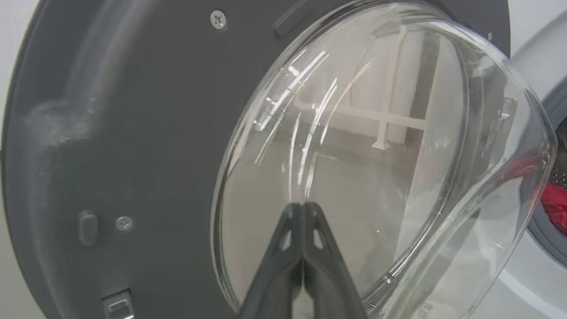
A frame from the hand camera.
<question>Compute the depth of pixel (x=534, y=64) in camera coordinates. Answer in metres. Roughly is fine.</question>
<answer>0.37</answer>
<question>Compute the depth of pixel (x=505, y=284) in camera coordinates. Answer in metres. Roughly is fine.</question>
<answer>0.45</answer>
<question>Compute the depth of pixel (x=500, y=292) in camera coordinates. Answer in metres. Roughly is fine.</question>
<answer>0.46</answer>
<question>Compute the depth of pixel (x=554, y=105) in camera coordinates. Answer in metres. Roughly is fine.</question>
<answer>0.35</answer>
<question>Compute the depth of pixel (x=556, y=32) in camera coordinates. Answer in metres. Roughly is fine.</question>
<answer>0.35</answer>
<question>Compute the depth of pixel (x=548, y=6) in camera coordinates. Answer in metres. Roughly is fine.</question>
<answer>0.35</answer>
